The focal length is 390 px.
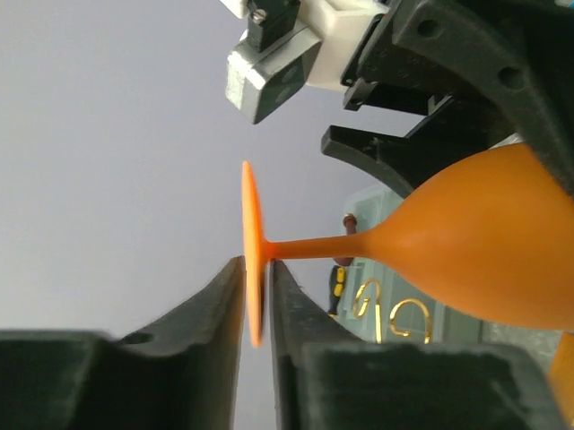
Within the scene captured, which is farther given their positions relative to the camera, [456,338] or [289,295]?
[456,338]

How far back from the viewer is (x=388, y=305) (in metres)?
0.630

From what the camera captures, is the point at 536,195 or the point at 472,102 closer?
the point at 536,195

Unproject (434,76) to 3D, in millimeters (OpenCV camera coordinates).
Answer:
(66, -62, 177)

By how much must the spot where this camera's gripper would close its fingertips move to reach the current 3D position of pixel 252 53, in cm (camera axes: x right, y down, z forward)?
(-0.4, -8.9, 2.0)

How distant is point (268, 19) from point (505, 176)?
114 millimetres

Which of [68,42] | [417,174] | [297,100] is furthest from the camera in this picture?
[297,100]

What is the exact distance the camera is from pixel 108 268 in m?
0.702

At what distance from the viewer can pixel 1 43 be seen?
0.683 meters

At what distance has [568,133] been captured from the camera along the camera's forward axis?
135 millimetres

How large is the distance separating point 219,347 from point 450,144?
19.7 cm

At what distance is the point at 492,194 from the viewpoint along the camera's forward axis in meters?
0.148

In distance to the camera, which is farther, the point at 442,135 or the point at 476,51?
the point at 442,135

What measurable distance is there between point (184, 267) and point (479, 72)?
2.231 ft

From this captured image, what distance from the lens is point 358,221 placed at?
756 millimetres

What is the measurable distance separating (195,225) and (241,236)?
9.7cm

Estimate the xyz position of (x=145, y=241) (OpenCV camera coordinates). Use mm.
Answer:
(-269, 51, 727)

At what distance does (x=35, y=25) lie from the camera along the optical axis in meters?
0.705

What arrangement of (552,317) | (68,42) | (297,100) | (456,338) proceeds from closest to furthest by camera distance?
1. (552,317)
2. (456,338)
3. (68,42)
4. (297,100)

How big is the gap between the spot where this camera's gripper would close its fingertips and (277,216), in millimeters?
677

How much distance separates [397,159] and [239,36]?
720 mm

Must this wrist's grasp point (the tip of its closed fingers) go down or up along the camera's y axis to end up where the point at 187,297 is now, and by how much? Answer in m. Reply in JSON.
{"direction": "down", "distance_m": 0.142}

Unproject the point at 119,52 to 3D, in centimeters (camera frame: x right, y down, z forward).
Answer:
(-33.0, -32.1, 75.0)

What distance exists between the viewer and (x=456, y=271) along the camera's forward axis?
0.504 feet

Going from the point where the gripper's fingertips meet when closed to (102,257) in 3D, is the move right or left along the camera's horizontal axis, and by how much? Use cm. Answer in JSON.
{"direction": "left", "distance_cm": 32.9}

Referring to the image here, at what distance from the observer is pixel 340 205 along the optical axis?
876mm
